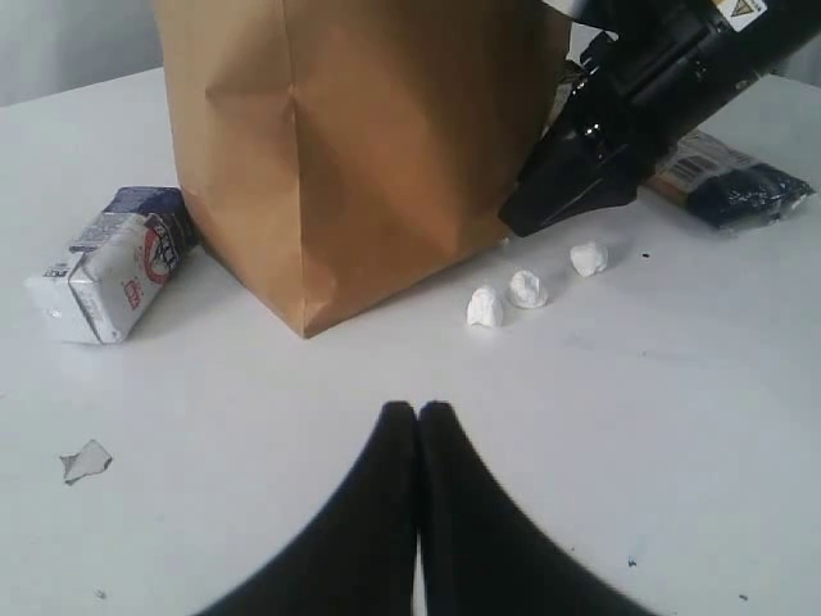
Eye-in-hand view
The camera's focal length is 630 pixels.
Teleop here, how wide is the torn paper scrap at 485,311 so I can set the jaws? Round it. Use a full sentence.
The real width of the torn paper scrap at 485,311 is roughly 2 cm.
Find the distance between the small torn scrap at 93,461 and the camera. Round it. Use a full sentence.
The z-distance from the camera to the small torn scrap at 93,461 is 30 cm.
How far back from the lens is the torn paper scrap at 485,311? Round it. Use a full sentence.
The distance between the lens and the torn paper scrap at 485,311 is 38 cm.
